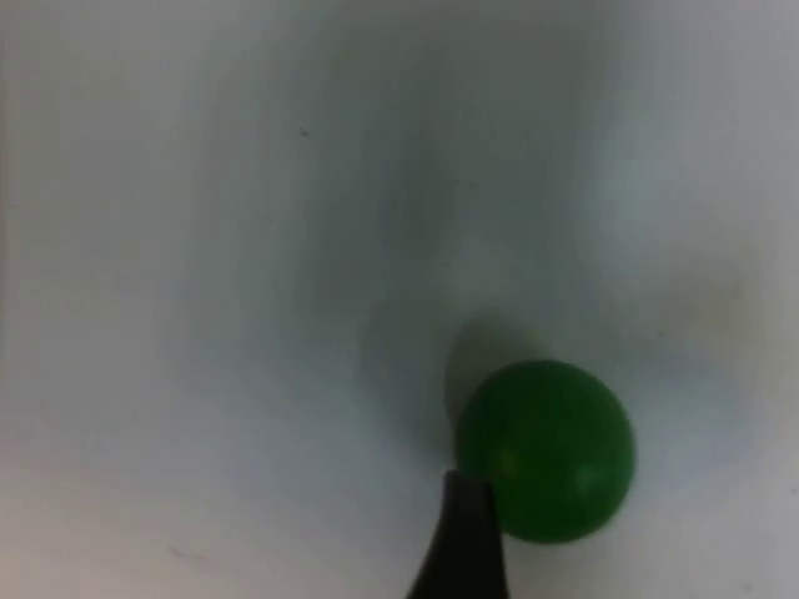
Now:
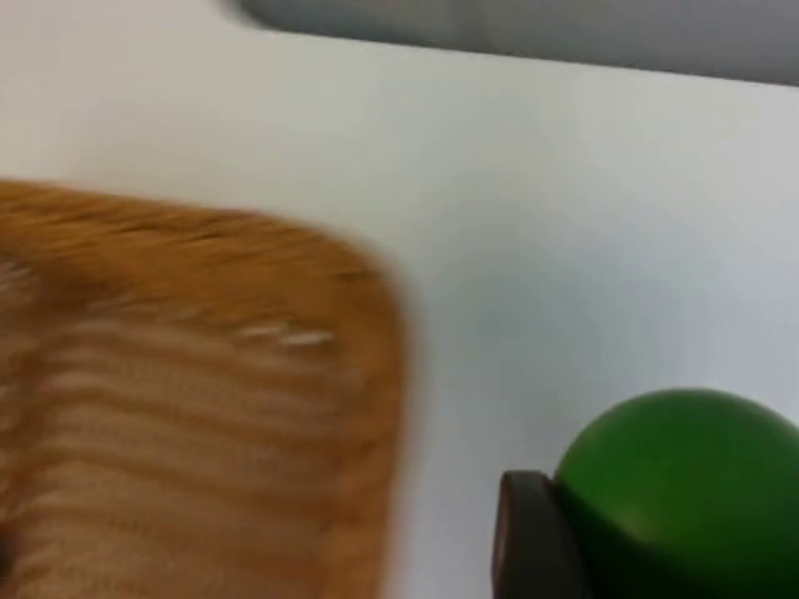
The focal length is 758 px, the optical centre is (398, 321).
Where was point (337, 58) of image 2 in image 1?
out of view
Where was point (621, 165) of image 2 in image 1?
out of view
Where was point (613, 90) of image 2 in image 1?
out of view
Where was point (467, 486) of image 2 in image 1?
out of view
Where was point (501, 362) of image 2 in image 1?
out of view
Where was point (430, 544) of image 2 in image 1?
out of view
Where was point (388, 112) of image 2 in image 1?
out of view
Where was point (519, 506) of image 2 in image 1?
on the gripper
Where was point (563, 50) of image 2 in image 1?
out of view
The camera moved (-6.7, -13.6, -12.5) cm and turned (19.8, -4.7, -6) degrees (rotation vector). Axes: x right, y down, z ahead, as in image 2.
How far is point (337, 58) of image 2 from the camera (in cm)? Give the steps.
Match in image 1: out of view, so can't triangulate
Estimated depth ~ 42.4 cm
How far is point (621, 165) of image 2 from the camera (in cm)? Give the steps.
Match in image 1: out of view, so can't triangulate
Estimated depth ~ 37.9 cm
